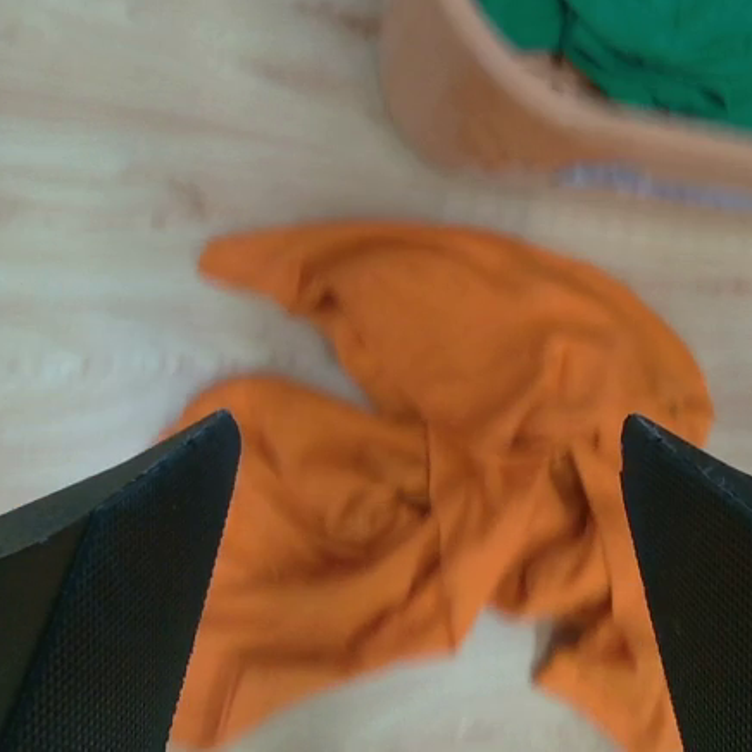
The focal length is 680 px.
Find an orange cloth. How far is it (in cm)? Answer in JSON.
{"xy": [442, 502], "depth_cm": 34.5}
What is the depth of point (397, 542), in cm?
34.2
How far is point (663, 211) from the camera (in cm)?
41.5
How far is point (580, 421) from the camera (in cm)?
34.9
